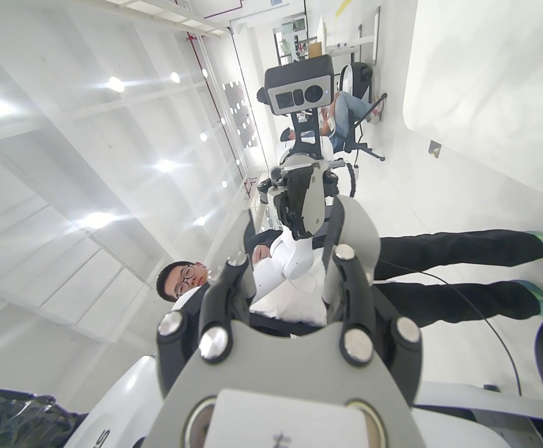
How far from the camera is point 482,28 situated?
8.59 inches

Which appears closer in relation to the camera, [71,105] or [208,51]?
[71,105]

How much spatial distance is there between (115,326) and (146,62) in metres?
5.938

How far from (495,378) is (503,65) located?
169.0cm

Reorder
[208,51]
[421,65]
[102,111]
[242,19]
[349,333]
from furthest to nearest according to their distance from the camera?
[208,51] → [242,19] → [102,111] → [421,65] → [349,333]

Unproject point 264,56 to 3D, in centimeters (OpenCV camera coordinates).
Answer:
(-71.6, -460.7, 568.5)

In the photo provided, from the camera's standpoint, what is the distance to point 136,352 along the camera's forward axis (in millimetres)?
3959

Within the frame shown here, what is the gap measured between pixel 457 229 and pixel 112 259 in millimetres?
5500

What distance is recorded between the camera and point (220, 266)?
8.5 cm

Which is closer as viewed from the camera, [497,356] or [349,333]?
[349,333]

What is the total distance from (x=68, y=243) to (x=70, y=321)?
4.434 ft

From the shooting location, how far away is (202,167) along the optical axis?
554.0cm

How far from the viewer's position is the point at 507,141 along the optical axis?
0.207m

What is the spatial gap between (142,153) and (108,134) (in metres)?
0.624

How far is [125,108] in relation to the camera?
13.333ft

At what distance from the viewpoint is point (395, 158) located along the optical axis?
208.3 cm

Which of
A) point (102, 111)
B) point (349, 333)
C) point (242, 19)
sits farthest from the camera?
point (242, 19)

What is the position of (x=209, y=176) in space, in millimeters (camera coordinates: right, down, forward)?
(-2357, -992, 5689)

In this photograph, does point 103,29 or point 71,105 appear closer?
point 71,105

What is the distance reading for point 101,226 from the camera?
376.4cm

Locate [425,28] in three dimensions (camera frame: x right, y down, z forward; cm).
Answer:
(23.3, -30.6, 31.8)

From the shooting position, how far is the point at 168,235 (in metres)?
4.589

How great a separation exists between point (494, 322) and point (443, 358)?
695 mm
